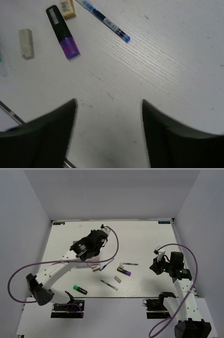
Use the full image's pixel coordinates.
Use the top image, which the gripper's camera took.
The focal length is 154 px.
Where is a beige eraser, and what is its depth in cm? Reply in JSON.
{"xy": [67, 7], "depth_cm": 27.8}
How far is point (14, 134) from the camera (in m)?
0.064
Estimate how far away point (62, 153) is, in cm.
10.9
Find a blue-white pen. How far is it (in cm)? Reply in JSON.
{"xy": [101, 16], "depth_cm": 27.5}
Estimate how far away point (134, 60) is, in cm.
27.1
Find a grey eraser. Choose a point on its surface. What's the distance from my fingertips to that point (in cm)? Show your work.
Where the fingertips would meet: at (108, 102), depth ≈ 14.9 cm
Grey eraser: at (26, 43), depth ≈ 28.8 cm
Forward = object depth - fingertip depth = 28.8 - 14.9 = 13.9 cm
Right of the fingertips ≈ -16.3 cm
Down from the fingertips ≈ -9.6 cm
Total distance = √(forward² + right² + down²) = √(13.9² + (-16.3)² + (-9.6)²) = 23.5 cm
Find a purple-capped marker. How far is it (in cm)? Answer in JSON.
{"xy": [62, 31], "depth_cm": 27.6}
